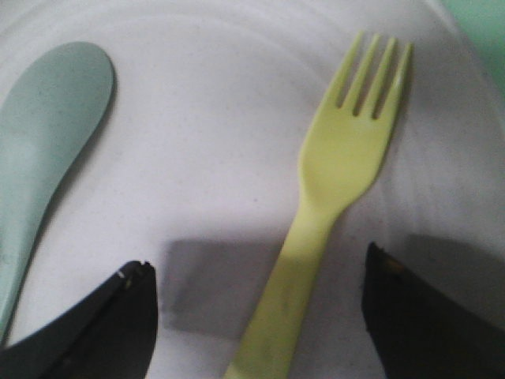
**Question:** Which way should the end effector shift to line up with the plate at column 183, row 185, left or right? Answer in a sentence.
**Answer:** In this image, the plate at column 183, row 185 sits on the gripper's left.

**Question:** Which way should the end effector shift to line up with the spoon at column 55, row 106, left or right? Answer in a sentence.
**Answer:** In this image, the spoon at column 55, row 106 sits on the gripper's left.

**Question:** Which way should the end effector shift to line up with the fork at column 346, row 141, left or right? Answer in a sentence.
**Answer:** In this image, the fork at column 346, row 141 sits on the gripper's right.

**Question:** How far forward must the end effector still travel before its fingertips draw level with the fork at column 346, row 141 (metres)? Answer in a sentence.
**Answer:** Along where the gripper points, the separation between its tips and the fork at column 346, row 141 is 0.023 metres.

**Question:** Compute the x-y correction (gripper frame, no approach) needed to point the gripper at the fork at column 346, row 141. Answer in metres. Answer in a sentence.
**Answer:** In the tool frame, pointing the fingers straight at the fork at column 346, row 141 calls for a shift of 0.027 metres right and 0.039 metres up.

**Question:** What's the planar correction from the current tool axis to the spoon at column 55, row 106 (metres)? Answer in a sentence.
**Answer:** The in-plane displacement from the gripper axis to the spoon at column 55, row 106 amounts to 0.069 metres left and 0.048 metres up.

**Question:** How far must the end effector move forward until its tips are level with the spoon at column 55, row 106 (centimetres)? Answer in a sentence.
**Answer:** Along the tool axis, the spoon at column 55, row 106 sits beyond the tool tip by 3.5 centimetres.

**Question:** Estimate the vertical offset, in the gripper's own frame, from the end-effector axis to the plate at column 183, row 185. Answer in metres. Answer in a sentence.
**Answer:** The up/down move of the end effector in its own frame that lines it up with the plate at column 183, row 185 is 0.020 metres up.

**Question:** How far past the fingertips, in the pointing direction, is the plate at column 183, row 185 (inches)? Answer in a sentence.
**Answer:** Depth-wise, along the approach, the plate at column 183, row 185 lies in front of the fingers by 1.2 inches.

